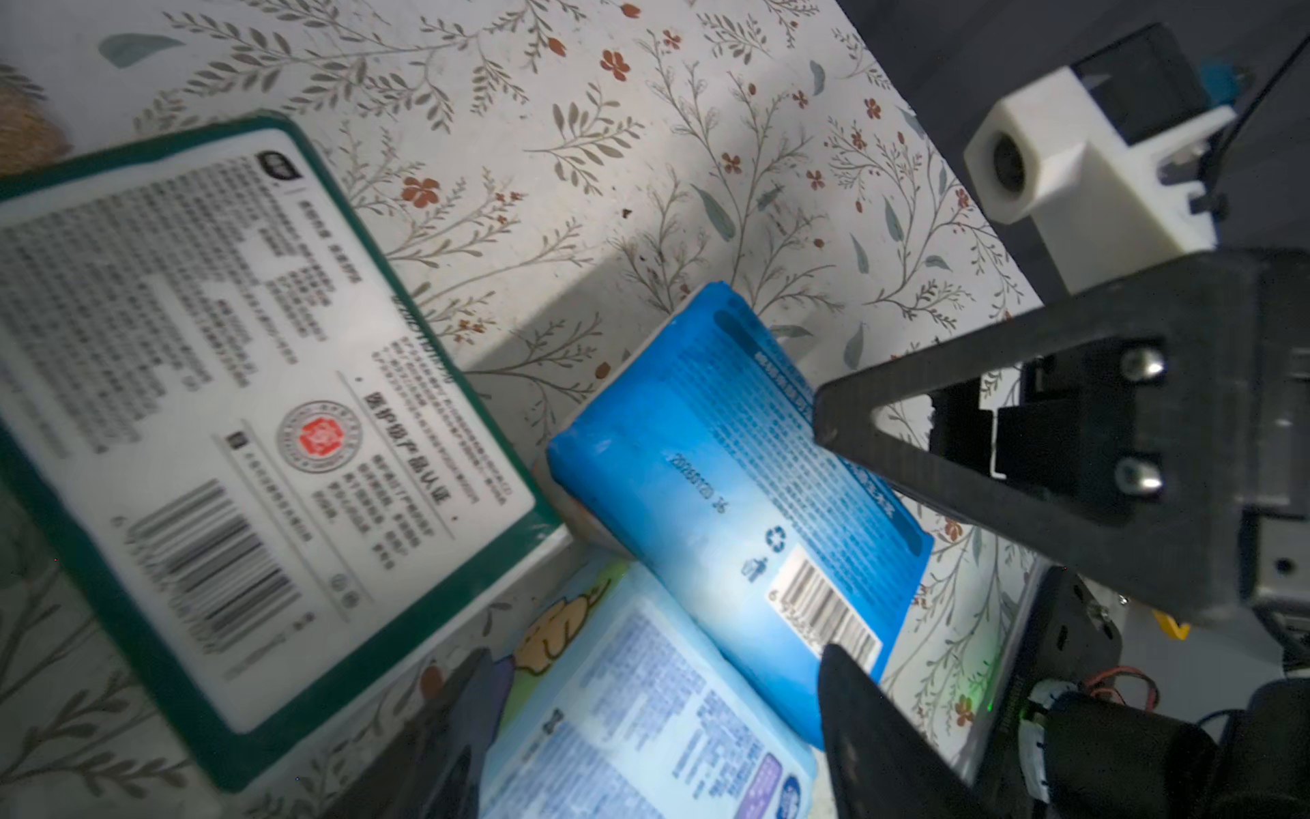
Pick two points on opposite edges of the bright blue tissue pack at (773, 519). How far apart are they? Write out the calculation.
True size ≈ 12.5 cm
Endpoints: (626, 366), (893, 644)
Size in pixels = √((893 − 626)² + (644 − 366)²) = 385 px
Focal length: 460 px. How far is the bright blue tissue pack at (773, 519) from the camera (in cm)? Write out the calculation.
Distance = focal length × true size / size in pixels = 460 × 12.5 / 385 = 14.9 cm
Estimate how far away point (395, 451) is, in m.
0.12
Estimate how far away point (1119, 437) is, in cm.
9.0
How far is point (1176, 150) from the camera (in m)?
0.12
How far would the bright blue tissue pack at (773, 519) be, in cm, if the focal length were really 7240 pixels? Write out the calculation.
Distance = focal length × true size / size in pixels = 7240 × 12.5 / 385 = 235.1 cm
